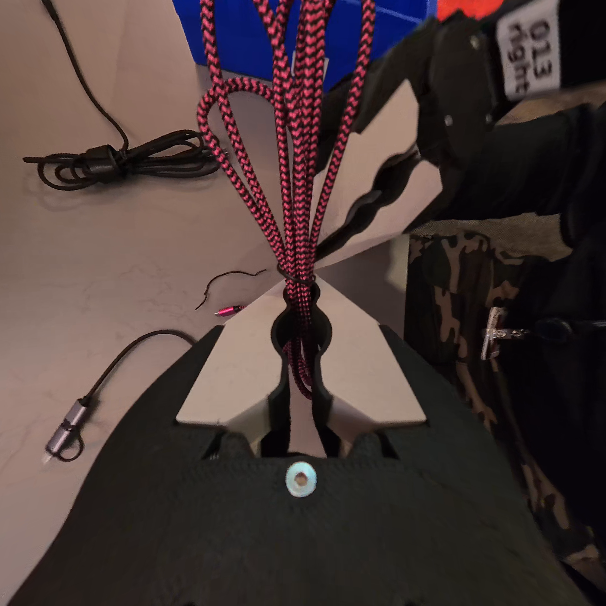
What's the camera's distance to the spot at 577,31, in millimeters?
It's 110 millimeters away.
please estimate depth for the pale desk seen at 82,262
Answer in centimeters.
Around 26.2 centimeters.
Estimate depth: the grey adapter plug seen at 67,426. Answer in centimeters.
The camera is 23.7 centimeters from the grey adapter plug seen at 67,426.
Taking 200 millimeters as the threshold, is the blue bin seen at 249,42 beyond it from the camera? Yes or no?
yes
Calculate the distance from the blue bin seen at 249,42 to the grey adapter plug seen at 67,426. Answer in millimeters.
Estimated: 426 millimeters.
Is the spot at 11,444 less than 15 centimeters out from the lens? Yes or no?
no
